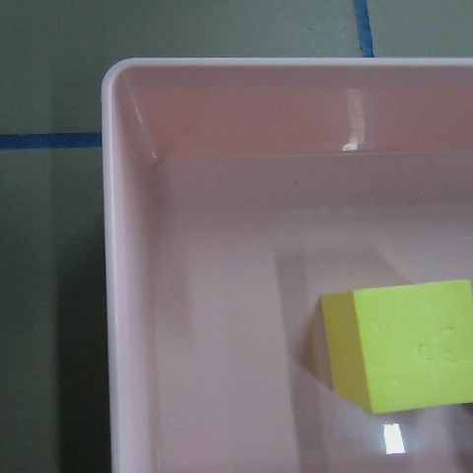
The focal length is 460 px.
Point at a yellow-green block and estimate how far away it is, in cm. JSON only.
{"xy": [407, 346], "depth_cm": 23.3}
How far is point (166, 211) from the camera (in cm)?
29.5
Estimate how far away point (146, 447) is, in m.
0.226
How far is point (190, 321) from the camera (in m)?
0.285
